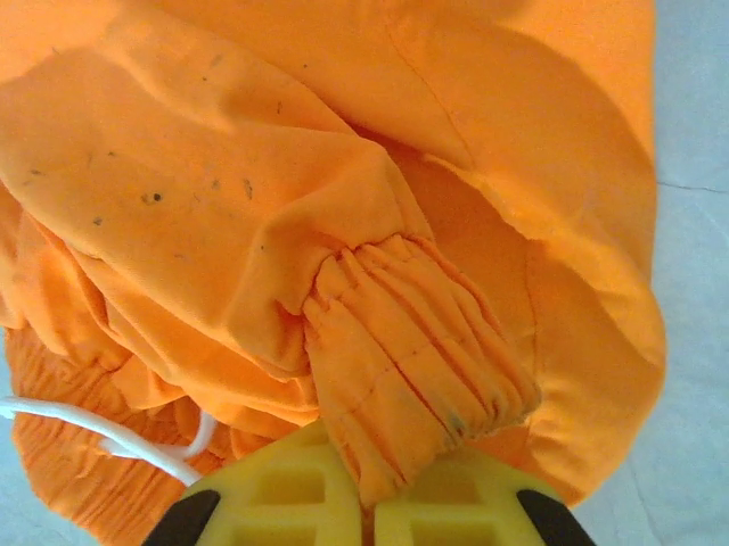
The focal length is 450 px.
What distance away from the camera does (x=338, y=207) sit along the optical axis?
83 millimetres

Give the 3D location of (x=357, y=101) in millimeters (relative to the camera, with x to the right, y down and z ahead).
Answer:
(-1, -43, 111)

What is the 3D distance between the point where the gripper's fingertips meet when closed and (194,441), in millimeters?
77

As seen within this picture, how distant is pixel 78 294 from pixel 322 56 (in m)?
0.101

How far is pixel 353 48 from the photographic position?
113mm

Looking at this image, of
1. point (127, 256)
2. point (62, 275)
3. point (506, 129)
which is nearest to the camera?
point (127, 256)

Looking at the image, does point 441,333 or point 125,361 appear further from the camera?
point 125,361

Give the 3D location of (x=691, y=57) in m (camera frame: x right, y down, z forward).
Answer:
(0.086, -0.056, 0.114)

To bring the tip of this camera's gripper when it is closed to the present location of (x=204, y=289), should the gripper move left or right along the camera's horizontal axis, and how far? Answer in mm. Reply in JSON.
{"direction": "left", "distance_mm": 31}

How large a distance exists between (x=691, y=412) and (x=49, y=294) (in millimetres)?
187

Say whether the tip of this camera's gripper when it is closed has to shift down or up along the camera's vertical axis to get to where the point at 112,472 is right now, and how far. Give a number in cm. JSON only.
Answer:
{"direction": "down", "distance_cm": 2.9}

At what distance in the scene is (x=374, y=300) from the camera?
0.076m

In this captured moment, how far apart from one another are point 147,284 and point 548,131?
0.329 feet

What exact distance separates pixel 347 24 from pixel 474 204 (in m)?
0.057

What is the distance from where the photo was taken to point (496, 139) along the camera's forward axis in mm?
112

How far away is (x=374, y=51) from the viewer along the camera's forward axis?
0.114 meters

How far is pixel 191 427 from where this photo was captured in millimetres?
149

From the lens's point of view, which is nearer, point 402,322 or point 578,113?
point 402,322

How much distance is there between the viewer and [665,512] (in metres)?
0.123

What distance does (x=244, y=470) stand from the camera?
6.9 centimetres

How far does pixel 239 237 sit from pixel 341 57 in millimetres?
58

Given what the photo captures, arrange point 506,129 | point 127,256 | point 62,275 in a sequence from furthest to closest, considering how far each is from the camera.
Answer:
point 62,275 > point 506,129 > point 127,256

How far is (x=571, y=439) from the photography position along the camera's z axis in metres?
0.114

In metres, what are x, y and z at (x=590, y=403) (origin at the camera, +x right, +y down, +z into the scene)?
(0.059, 0.033, 0.112)

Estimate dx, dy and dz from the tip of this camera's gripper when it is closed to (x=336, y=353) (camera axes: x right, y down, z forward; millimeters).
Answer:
(-5, -22, -20)

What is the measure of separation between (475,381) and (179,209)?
0.214ft
